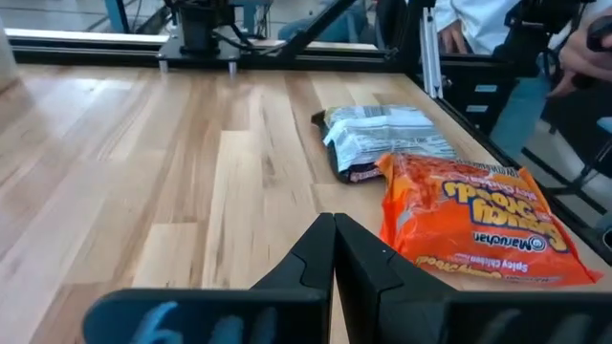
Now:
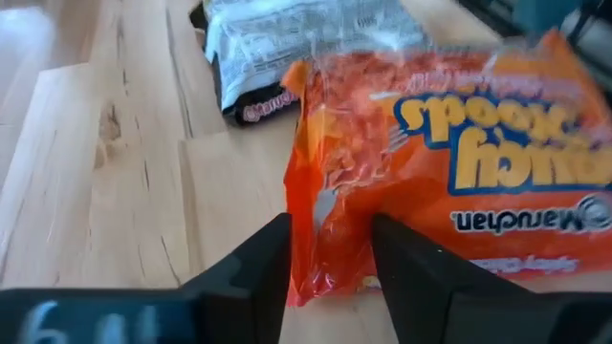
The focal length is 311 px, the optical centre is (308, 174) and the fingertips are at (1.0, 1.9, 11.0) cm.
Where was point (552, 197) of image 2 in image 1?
[517, 232]
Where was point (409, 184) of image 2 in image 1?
[449, 215]
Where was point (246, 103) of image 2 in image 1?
[352, 170]
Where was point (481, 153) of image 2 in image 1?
[484, 208]
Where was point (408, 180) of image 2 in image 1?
[449, 213]
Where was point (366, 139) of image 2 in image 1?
[428, 193]
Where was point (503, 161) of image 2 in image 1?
[494, 213]
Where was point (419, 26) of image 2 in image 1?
[452, 148]
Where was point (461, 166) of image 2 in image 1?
[475, 212]
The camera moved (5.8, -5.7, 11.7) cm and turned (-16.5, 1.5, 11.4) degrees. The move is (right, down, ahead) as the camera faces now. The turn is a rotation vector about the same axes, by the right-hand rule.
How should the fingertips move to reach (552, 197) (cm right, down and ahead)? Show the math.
Same point in image 1: (517, 232)
Lens distortion: small
Corrected for the turn = (517, 232) rotated by (16.5, -1.5, -11.4) degrees = (505, 101)
Parallax in y = 101 - 197 = -96 px
Pixels from centre = 101 - 174 = -73 px
Depth = (focal length × move down - pixels from centre × move ahead) / parallax = (311 × (-5.7) - (-73) × 11.7) / (-96) = (-1772.7 - (-854.1)) / (-96) = -918.6 / (-96) = 9.6 cm
Right of the camera = (x - centre x) × depth / focal length = (552 - 308) × 9.6 / 311 = 7.5 cm
Down from the camera = (y - centre y) × depth / focal length = (197 - 174) × 9.6 / 311 = 0.7 cm
From the fingertips = (right, down, depth) - fingertips = (7.5, 0.7, 9.6) - (1.0, 1.9, 11.0) = (6.5, -1.2, -1.4) cm
Is that point where the fingertips would close? no
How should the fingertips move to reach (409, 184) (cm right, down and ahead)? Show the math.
Same point in image 1: (449, 215)
Lens distortion: small
Corrected for the turn = (449, 215) rotated by (16.5, -1.5, -11.4) degrees = (438, 97)
Parallax in y = 97 - 184 = -87 px
Pixels from centre = 97 - 174 = -77 px
Depth = (focal length × move down - pixels from centre × move ahead) / parallax = (311 × (-5.7) - (-77) × 11.7) / (-87) = (-1772.7 - (-900.9)) / (-87) = -871.8 / (-87) = 10.0 cm
Right of the camera = (x - centre x) × depth / focal length = (409 - 308) × 10.0 / 311 = 3.2 cm
Down from the camera = (y - centre y) × depth / focal length = (184 - 174) × 10.0 / 311 = 0.3 cm
From the fingertips = (right, down, depth) - fingertips = (3.2, 0.3, 10.0) - (1.0, 1.9, 11.0) = (2.2, -1.6, -1.0) cm
Is that point where the fingertips would close? maybe
